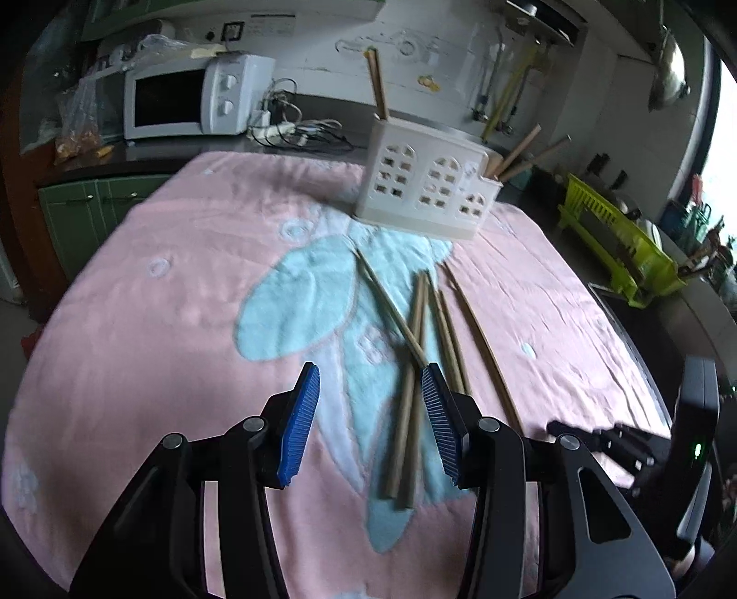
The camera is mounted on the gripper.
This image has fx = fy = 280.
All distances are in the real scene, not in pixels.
what is distance between pixel column 496, row 359 and pixel column 176, row 385
Reply in plain English. The Euclidean distance from pixel column 496, row 359 to pixel column 176, row 385 measures 10.9 inches.
what is distance between pixel column 267, row 90 and pixel column 344, row 188
Reply in plain English. The Euclidean distance from pixel column 267, row 90 to pixel column 344, row 188 measures 25.5 inches.
what is distance between pixel column 552, row 358 and pixel column 494, row 134
Reply in plain English. The Euclidean distance from pixel column 552, row 358 to pixel column 494, row 134 measures 43.6 inches.
distance camera pixel column 552, row 358
Reply in plain English. Measured from the camera, pixel column 552, row 358 is 10.9 inches away.
how much behind pixel column 267, row 90 is pixel column 494, row 134
Reply in plain English. Pixel column 494, row 134 sits deeper in the scene than pixel column 267, row 90, by 11.0 inches.
Which of pixel column 176, row 385 and pixel column 347, row 68 is at the greater distance from the camera? Reply in plain English. For pixel column 176, row 385 versus pixel column 347, row 68, the deeper object is pixel column 347, row 68.
Work out how far pixel column 344, row 188 is from the camera's viewpoint. Reply in plain English. The image puts pixel column 344, row 188 at a depth of 17.9 inches.
If I'm looking through this camera, how far away is pixel column 496, row 359? Reply in plain English. From the viewpoint of this photo, pixel column 496, row 359 is 10.1 inches away.
